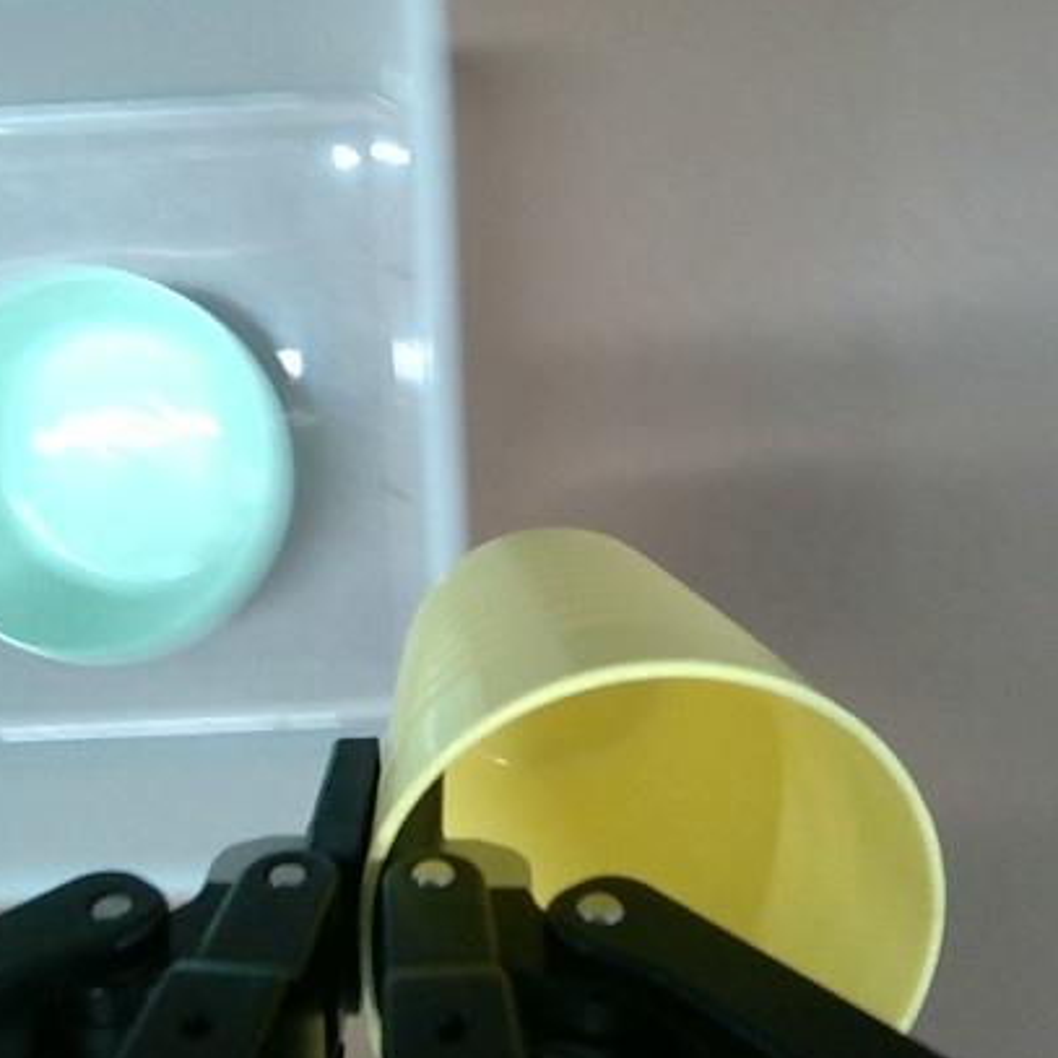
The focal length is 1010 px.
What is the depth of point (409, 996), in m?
0.09
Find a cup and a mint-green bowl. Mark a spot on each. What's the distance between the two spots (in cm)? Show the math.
Cup: pixel (609, 731), depth: about 21.8 cm
Mint-green bowl: pixel (94, 479), depth: about 35.2 cm
Gap in the image plane: about 16.7 cm
Depth gap = 35.2 - 21.8 = 13.4 cm
Total distance = sqrt(gap in the image plane^2 + depth gap^2) = sqrt(16.7^2 + 13.4^2) = 21.4 cm
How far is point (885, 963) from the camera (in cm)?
14.0
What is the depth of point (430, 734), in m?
0.14
